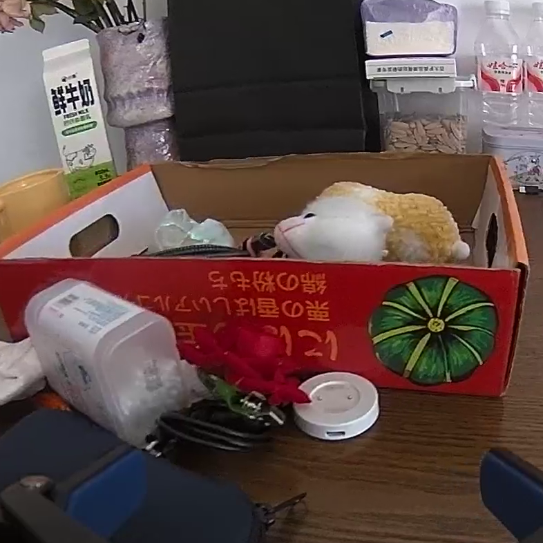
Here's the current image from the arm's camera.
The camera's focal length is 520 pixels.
- Relative to the red cardboard box @ column 280, row 327, is the dark blue pouch farther from or closer to the camera?
- Closer
- What displacement of the red flower @ column 251, row 358, in camera-frame left/right, up/down and forward/back, would make it coincide with the white plastic container @ column 99, row 355?
- 6.2 cm to the left, then 0.2 cm up, then 1.8 cm back
- Does the round white disc have a width above 7 cm?
- Nope
